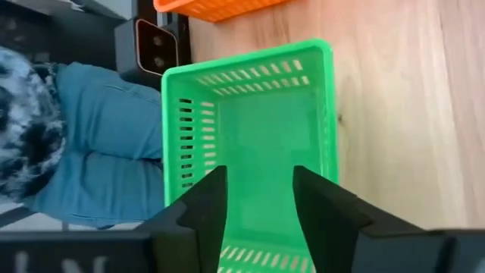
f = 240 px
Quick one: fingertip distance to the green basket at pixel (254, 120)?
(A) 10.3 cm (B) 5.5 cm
A
